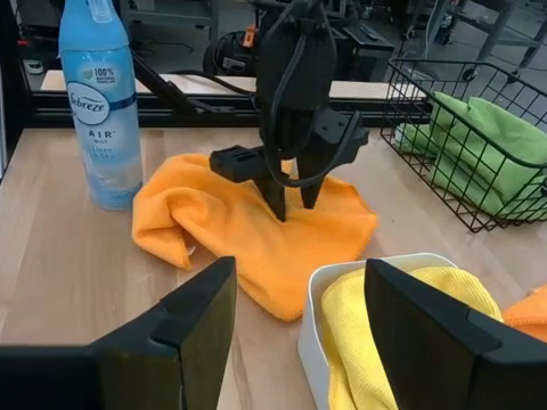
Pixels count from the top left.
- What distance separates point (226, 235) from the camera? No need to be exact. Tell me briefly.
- Point (226, 235) sits about 37 cm away.
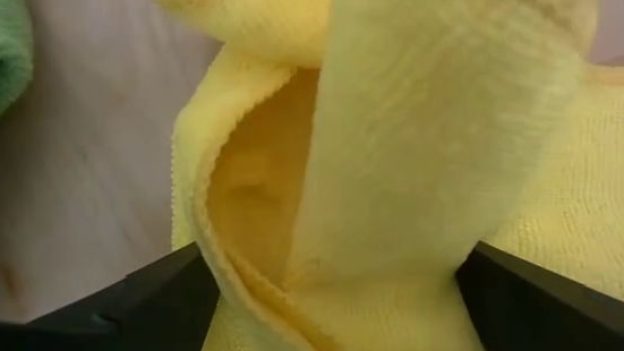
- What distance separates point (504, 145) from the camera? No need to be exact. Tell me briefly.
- Point (504, 145) sits about 7 cm away.
